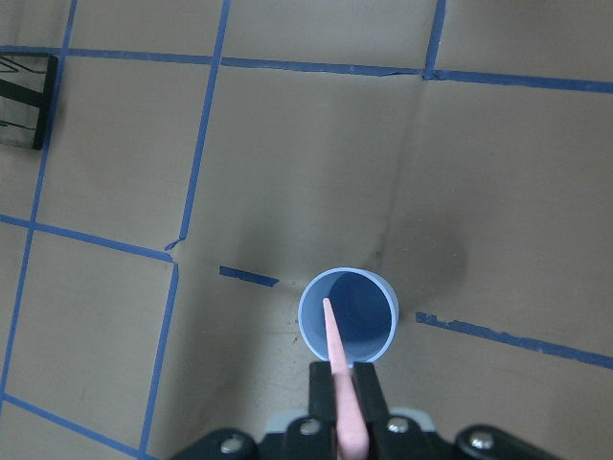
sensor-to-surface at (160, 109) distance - 0.54 m
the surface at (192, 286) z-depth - 0.51 m
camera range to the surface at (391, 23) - 0.45 m
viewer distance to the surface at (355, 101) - 0.46 m
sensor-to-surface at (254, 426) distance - 0.48 m
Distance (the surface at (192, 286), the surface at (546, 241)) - 0.37 m
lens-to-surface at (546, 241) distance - 0.40 m
